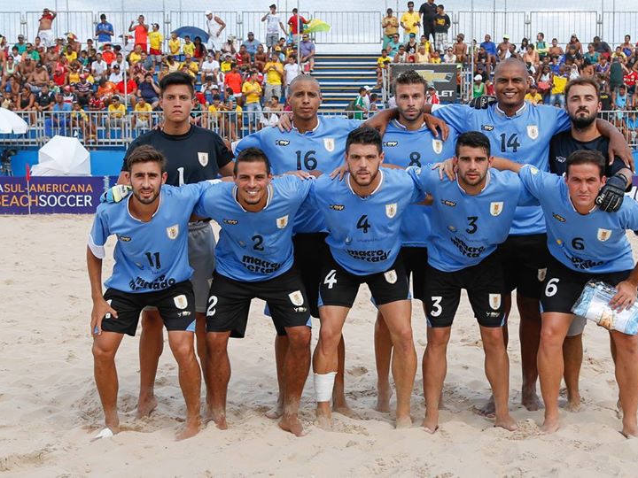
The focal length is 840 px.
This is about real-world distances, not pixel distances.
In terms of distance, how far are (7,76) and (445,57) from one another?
11691 mm

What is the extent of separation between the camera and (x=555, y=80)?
69.1 feet

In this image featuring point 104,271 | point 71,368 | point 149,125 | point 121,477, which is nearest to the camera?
point 121,477

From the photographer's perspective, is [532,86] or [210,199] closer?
[210,199]

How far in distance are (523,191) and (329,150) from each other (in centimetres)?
143

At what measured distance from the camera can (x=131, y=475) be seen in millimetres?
4780

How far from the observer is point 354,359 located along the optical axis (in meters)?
7.60

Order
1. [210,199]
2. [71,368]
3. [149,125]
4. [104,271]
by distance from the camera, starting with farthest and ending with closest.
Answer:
[149,125] > [104,271] > [71,368] > [210,199]

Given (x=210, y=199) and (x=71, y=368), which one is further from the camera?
(x=71, y=368)

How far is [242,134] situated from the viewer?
1999 centimetres

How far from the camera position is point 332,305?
5.72m

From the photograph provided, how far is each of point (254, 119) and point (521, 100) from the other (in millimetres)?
14241

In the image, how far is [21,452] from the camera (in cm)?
526

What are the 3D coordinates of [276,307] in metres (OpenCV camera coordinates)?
(-0.29, 0.47, 5.76)

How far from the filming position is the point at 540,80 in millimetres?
21414

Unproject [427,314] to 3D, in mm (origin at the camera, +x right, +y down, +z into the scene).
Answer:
(752, 525, 5776)

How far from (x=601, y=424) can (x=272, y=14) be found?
2114 centimetres

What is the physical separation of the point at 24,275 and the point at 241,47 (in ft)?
49.7

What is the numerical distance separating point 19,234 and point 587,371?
382 inches

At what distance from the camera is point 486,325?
5.72 m

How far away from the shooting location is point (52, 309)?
910cm

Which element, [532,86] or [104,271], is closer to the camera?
[104,271]

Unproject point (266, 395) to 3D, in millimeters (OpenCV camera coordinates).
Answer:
(-425, 1260, 6736)
